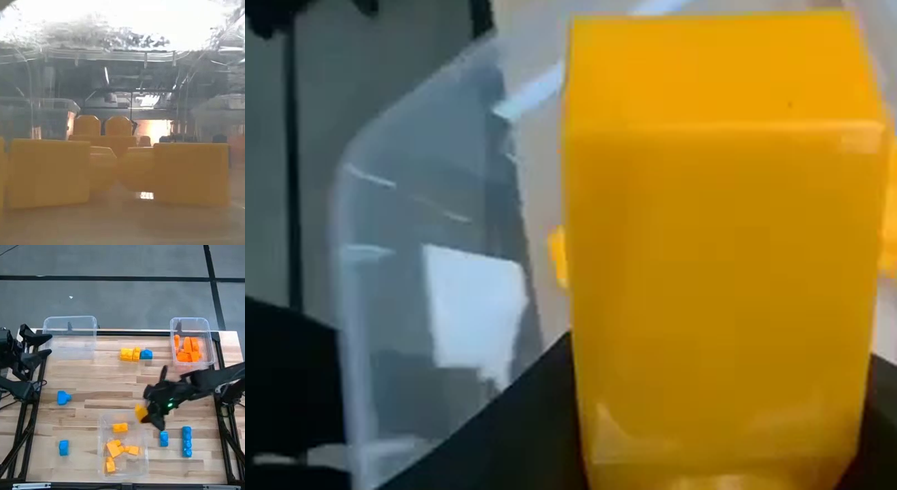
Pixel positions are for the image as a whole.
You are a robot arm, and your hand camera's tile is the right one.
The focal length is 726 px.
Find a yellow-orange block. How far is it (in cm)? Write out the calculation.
Pixel: (728, 246)
Endpoints: (573, 323), (871, 323)
Apparent size = 871 − 573 = 298 px
Real size ≈ 3.0 cm
Depth = focal length × real size / apparent size = 726 × 3.0 / 298 = 7.3 cm
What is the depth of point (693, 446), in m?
0.079
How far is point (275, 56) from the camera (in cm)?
191.1
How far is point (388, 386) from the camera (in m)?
0.283
